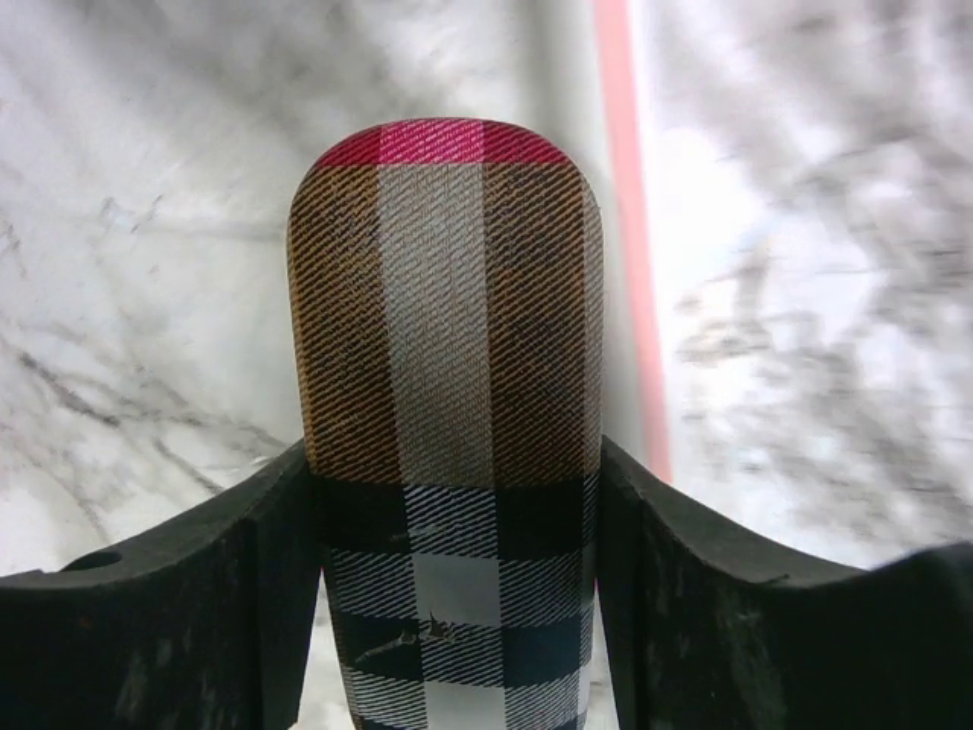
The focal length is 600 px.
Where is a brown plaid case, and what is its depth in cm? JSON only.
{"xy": [444, 236], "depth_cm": 10.1}
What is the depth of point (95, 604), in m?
0.050
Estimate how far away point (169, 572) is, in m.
0.069
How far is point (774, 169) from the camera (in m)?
0.160
